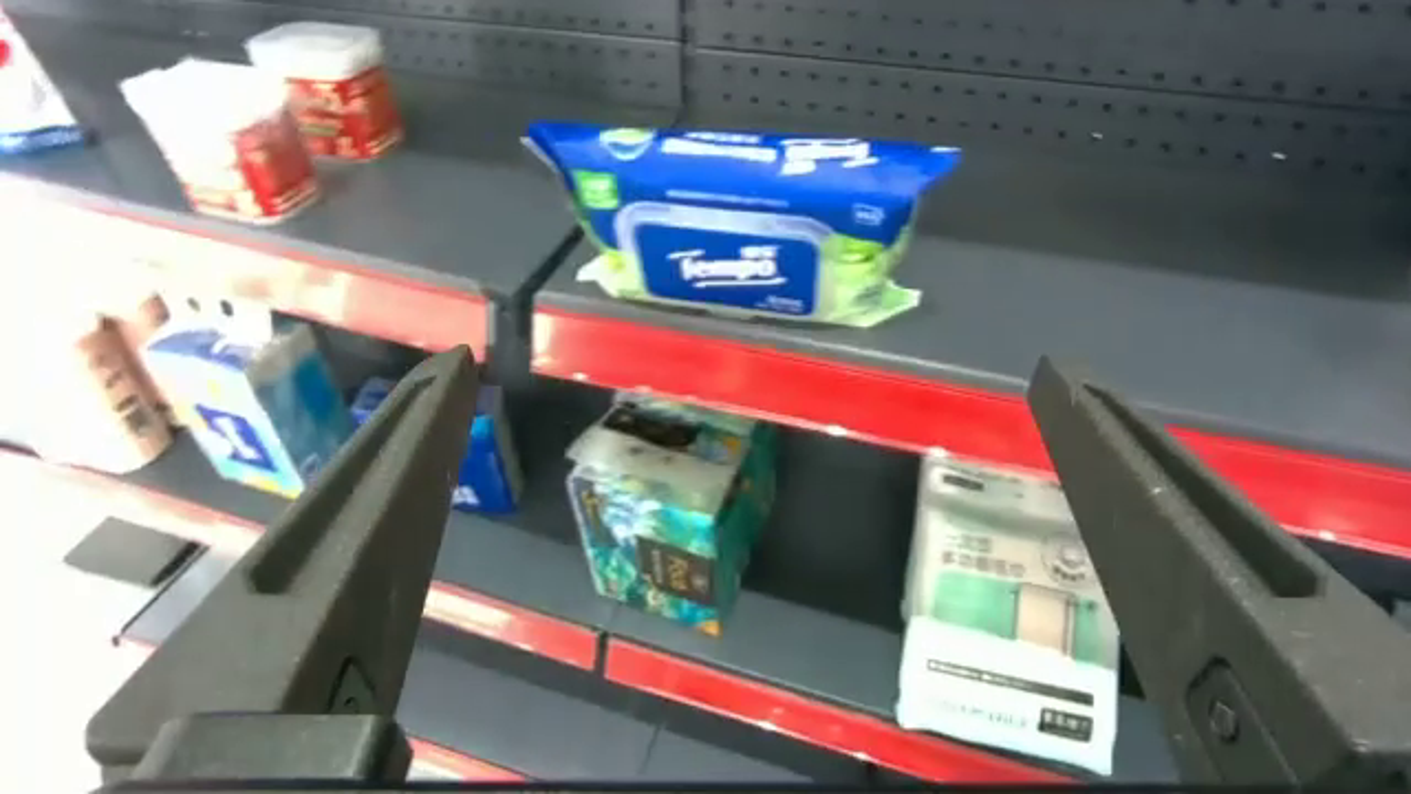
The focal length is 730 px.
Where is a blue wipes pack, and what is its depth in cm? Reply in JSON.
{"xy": [741, 217], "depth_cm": 33.4}
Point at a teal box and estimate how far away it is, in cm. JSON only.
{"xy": [669, 508], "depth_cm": 54.2}
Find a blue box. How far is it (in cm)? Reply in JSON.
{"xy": [252, 409], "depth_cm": 64.3}
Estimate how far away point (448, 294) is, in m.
0.41
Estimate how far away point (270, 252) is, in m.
0.43
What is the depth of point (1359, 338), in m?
0.38
